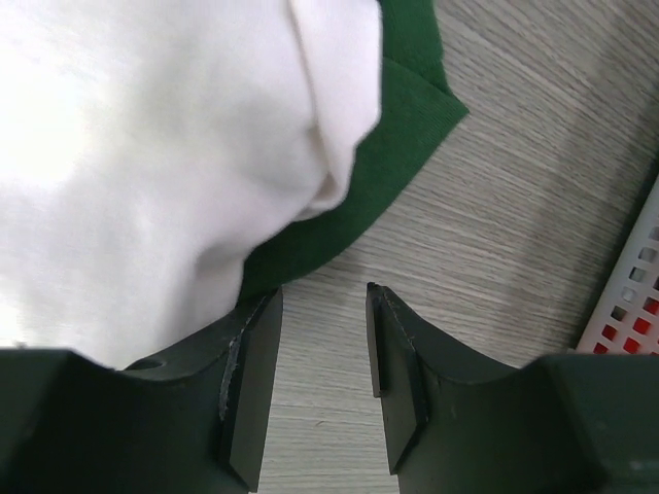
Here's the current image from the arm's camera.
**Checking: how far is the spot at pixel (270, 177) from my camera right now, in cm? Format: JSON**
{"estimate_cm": 13.9}

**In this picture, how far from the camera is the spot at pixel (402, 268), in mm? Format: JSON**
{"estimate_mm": 171}

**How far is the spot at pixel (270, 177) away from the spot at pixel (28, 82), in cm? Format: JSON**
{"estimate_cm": 7.1}

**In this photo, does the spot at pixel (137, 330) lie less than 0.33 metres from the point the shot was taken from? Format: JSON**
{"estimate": true}

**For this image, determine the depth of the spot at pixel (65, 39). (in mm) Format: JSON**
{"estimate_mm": 106}

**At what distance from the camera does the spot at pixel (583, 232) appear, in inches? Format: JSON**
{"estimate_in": 8.0}

